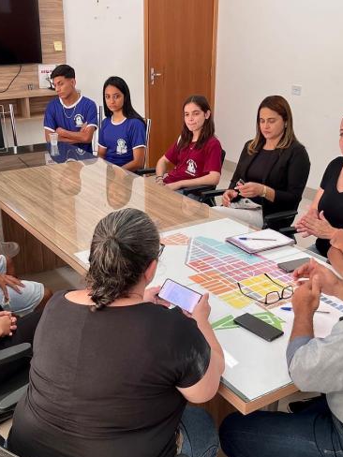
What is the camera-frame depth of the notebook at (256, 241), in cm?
226.0
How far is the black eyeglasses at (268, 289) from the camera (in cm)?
183.5
